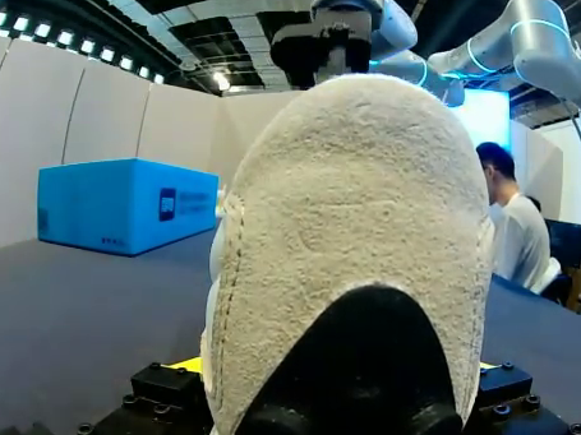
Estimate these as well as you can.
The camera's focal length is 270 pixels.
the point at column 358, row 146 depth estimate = 57 millimetres.
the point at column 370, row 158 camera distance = 56 millimetres.
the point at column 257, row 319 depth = 52 millimetres.
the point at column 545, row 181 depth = 1772 millimetres.
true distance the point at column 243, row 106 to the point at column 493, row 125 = 2274 millimetres.
